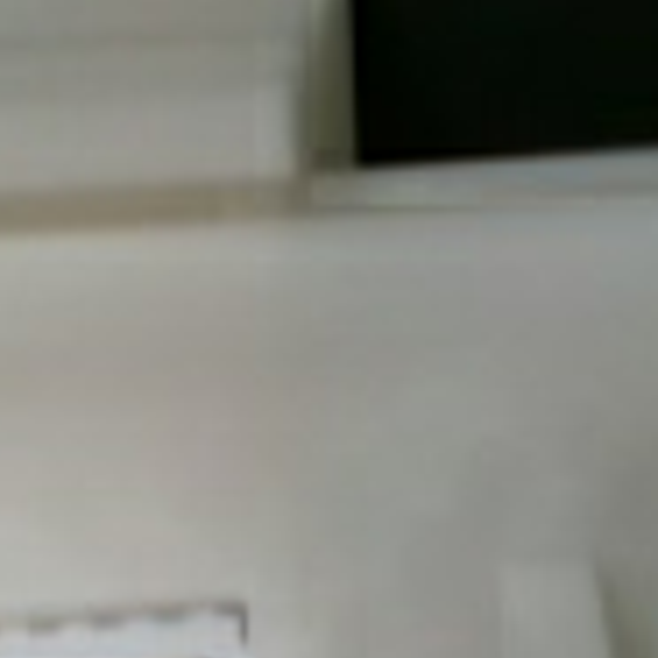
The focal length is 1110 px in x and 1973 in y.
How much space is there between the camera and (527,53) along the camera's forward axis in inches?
5.40

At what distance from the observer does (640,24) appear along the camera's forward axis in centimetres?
13.5

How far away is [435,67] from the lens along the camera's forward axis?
0.139 meters

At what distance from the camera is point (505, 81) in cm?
13.8
